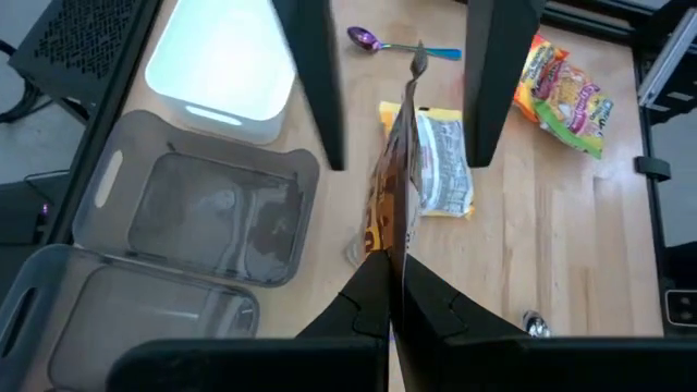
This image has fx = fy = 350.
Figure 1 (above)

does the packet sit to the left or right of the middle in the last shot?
right

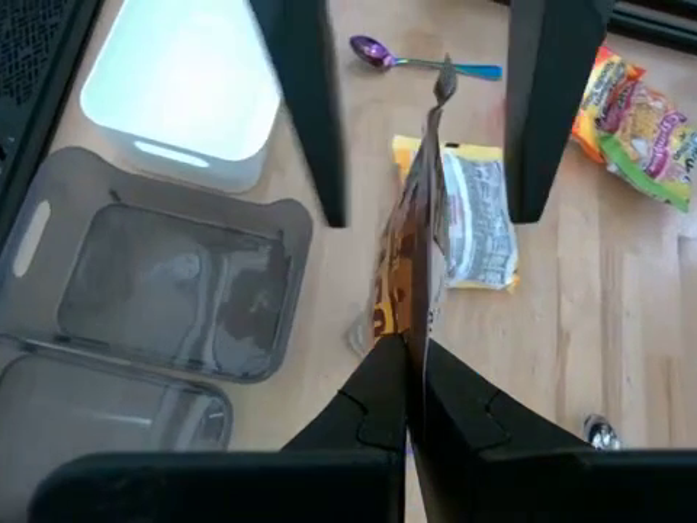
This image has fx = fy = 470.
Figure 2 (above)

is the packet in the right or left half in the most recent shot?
right

